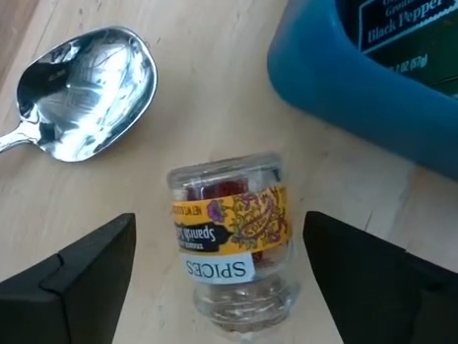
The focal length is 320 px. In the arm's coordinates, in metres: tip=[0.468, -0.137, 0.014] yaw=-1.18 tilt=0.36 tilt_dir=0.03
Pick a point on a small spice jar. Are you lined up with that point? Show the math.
Small spice jar: at (229, 209)
Where the gripper would land: (221, 225)
Offset right in the image: about 0.001 m
Offset up in the image: about 0.007 m
Image right, in the arm's axes = (cos(yaw), sin(yaw)) = (cos(-1.18), sin(-1.18)) = (0.381, -0.925)
Image up, in the arm's axes = (-sin(yaw), cos(yaw)) = (0.925, 0.381)
Move = offset right * image right + offset up * image up = 0.001 * (0.381, -0.925) + 0.007 * (0.925, 0.381) = (0.007, 0.002) m
New position = tip + move = (0.468, -0.137) + (0.007, 0.002) = (0.475, -0.135) m
Distance to move = sqrt(0.007^2 + 0.002^2) = 0.007 m
Lined up (within 0.02 m)? 0.007 < 0.02, so yes
